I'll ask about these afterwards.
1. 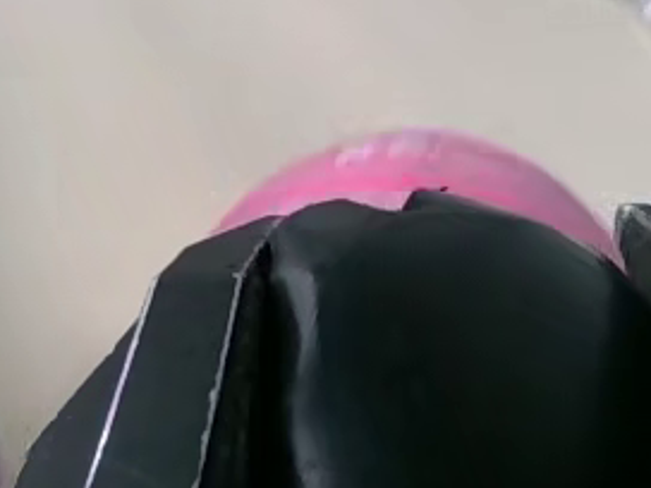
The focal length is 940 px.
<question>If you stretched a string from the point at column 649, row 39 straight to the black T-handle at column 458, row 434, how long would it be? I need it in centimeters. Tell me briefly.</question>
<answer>roughly 68.9 cm</answer>
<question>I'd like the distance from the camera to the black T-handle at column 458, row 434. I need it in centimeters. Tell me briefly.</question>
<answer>7.0 cm or so.</answer>
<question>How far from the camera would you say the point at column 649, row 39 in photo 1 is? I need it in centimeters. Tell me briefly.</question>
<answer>The camera is 69.5 cm from the point at column 649, row 39 in photo 1.</answer>
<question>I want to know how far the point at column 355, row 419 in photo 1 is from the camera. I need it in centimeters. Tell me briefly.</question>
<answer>That's 7.0 cm.</answer>
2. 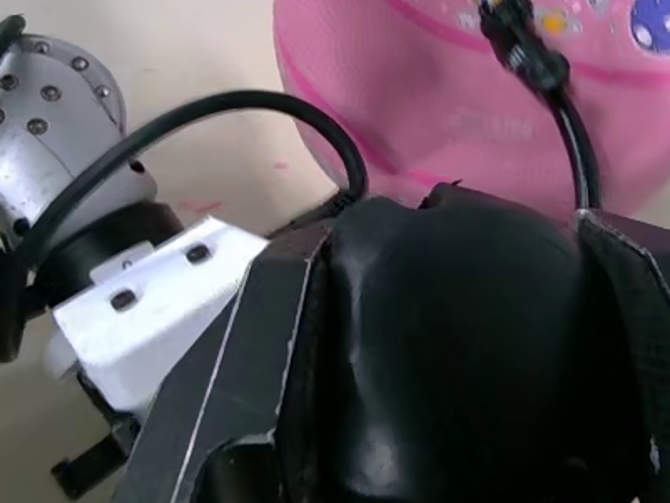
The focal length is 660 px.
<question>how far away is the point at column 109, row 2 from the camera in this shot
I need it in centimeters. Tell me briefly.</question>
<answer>About 39.0 cm from the camera.</answer>
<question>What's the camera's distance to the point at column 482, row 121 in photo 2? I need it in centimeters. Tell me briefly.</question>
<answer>The depth is 24.0 cm.</answer>
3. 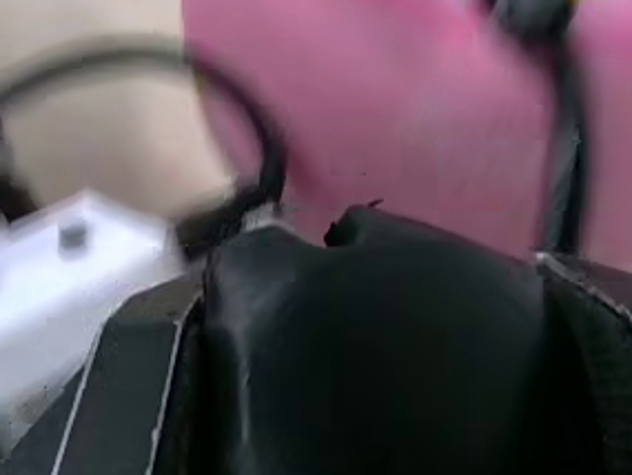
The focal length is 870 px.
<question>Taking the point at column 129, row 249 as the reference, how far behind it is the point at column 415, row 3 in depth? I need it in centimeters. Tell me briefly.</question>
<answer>Roughly 4.8 cm.</answer>
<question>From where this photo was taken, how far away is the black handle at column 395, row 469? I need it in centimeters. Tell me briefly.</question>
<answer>I'd say 7.1 cm.</answer>
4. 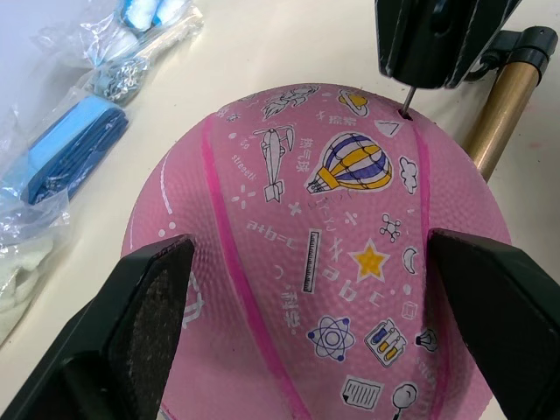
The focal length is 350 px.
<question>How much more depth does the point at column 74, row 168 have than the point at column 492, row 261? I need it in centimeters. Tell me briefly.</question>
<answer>by 38.3 cm</answer>
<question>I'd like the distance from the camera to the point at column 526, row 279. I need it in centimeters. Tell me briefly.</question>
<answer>It's roughly 6.8 cm from the lens.</answer>
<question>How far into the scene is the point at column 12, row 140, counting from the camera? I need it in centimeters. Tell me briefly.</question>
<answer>Around 52.5 cm.</answer>
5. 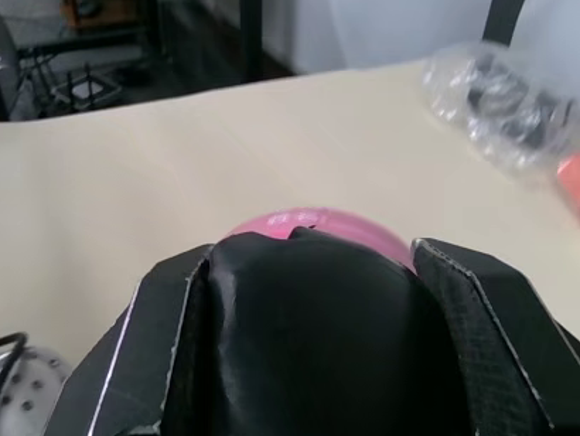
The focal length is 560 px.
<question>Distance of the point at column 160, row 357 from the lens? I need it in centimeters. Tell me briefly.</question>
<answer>Maybe 6.2 cm.</answer>
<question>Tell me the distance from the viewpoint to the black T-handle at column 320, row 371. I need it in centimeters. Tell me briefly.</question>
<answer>Looks like 7.1 cm.</answer>
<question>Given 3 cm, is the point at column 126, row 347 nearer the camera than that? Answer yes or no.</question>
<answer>no</answer>
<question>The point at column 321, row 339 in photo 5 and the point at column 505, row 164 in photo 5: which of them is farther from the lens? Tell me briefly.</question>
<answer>The point at column 505, row 164 in photo 5 is deeper.</answer>
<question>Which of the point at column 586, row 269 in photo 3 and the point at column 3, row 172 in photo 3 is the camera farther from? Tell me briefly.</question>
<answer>The point at column 3, row 172 in photo 3, I'd say.</answer>
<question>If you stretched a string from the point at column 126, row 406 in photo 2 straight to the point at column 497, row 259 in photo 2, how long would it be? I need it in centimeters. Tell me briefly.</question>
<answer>Roughly 10.3 cm in a straight line.</answer>
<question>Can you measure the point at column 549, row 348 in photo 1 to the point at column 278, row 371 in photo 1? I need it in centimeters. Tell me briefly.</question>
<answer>~2.2 cm</answer>
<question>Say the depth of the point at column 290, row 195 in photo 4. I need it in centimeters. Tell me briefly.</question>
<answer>It's 9.4 cm away.</answer>
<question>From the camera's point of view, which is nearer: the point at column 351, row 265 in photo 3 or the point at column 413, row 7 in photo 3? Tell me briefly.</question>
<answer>The point at column 351, row 265 in photo 3 is in front.</answer>
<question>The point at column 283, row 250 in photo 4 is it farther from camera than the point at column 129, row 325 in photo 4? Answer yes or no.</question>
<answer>yes</answer>
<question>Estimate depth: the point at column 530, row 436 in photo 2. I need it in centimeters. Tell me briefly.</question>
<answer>About 7.1 cm.</answer>
